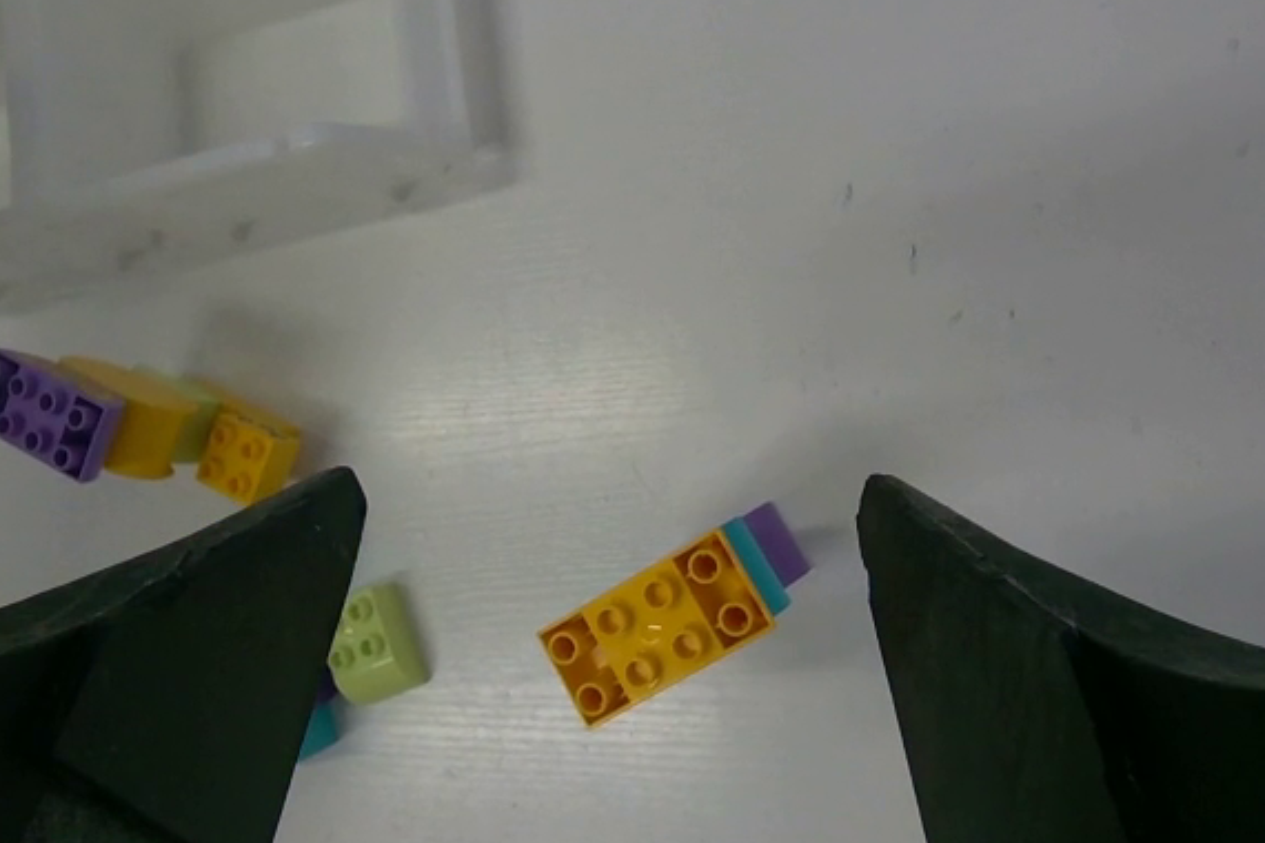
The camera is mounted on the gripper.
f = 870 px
Should someone behind the camera, looking the same way, grab the lime green brick seen at (376,657) with their left or right hand to avoid reaching across their body?
A. right
B. left
B
Approaching the lime green brick seen at (376,657) to sweep it apart from the small teal brick seen at (755,562): come at it from the right or left, in camera terms?
A. left
B. right
B
